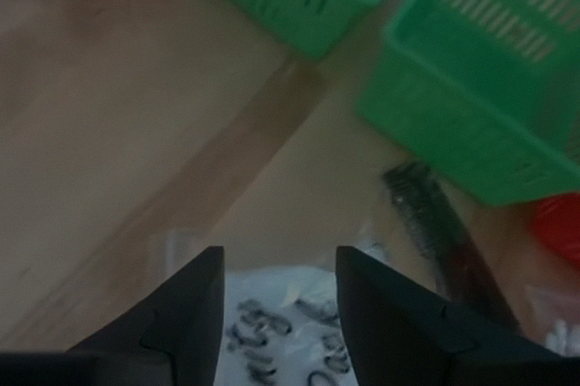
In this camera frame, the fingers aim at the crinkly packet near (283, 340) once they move down.
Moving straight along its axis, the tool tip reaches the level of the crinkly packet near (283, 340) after 1.6 cm.
